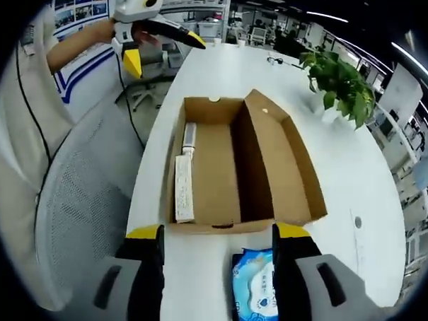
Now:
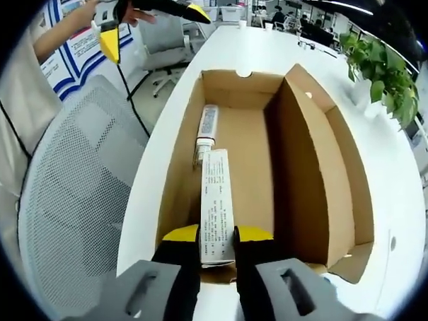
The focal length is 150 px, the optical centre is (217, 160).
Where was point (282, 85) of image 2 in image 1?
[242, 106]
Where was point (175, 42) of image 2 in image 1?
[154, 56]
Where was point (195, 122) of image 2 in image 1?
[180, 136]
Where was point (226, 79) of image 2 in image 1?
[202, 103]
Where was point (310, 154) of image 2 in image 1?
[257, 152]
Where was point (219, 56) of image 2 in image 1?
[196, 77]
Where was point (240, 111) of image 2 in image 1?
[212, 126]
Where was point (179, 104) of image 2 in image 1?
[165, 122]
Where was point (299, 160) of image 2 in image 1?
[252, 158]
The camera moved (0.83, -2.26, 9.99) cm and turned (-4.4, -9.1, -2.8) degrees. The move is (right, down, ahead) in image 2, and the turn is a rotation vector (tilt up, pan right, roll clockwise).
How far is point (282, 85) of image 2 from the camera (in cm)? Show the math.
In image 1: (242, 106)
Lens distortion: too large to triangulate
Depth: about 22.6 cm
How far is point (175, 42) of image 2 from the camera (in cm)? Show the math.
In image 1: (154, 56)
Lens distortion: too large to triangulate
Depth: about 126.4 cm
